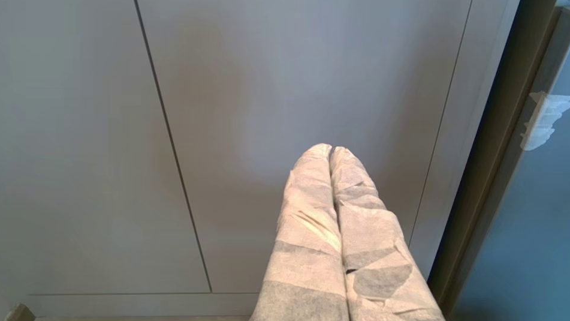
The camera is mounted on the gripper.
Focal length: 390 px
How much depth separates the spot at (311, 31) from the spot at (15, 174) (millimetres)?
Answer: The spot at (15, 174) is farther by 145 mm.
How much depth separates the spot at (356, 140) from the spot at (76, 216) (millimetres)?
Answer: The spot at (76, 216) is farther by 100 mm.
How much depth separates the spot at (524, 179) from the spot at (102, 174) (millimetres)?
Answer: The spot at (102, 174) is farther by 98 mm.
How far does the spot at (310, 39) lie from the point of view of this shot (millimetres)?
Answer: I'd say 557 mm.
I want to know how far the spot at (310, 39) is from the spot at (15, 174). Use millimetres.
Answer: Close to 562 mm.
